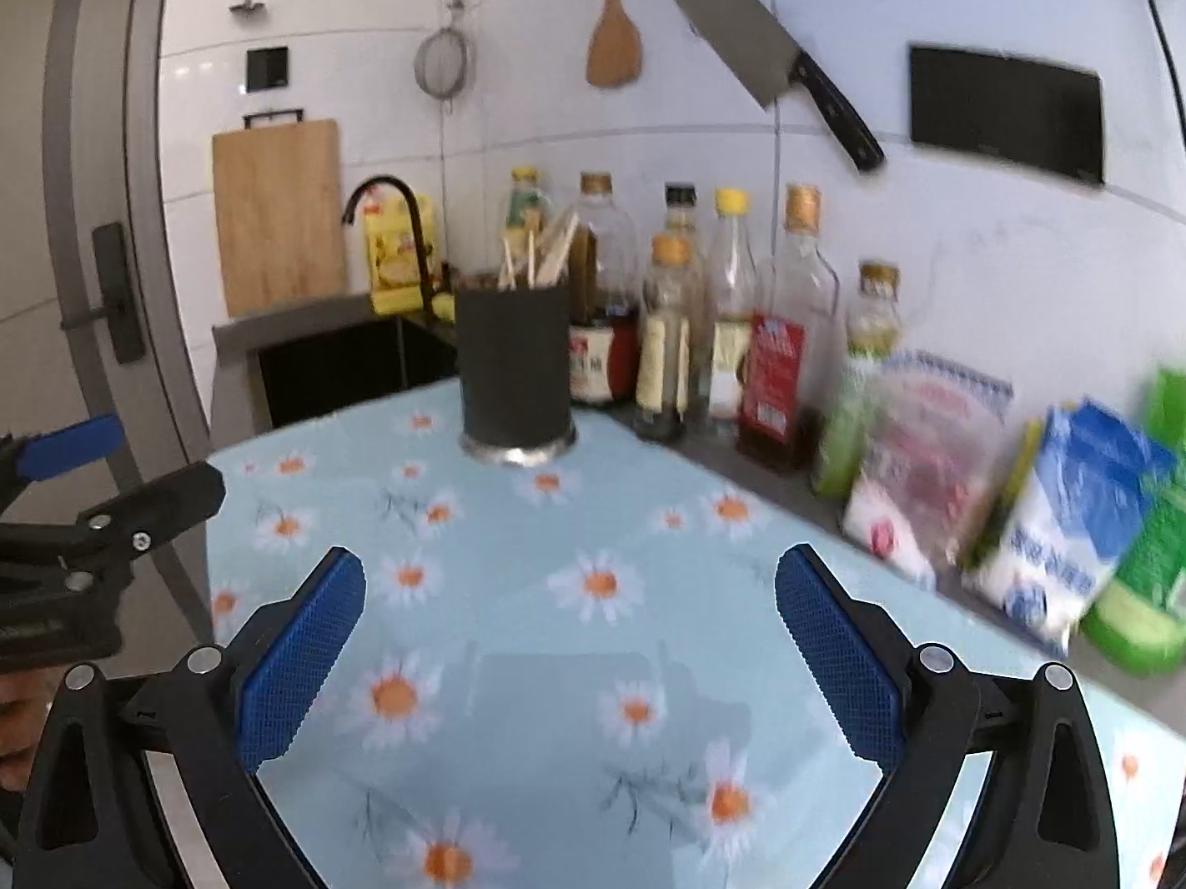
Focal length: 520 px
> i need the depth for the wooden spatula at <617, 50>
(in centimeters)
approximately 51.1 cm
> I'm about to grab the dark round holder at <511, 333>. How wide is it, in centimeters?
approximately 9.9 cm
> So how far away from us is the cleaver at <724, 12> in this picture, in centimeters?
approximately 38.0 cm
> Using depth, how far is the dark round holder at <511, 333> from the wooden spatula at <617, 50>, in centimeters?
approximately 39.3 cm
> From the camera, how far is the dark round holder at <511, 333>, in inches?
approximately 17.0 in
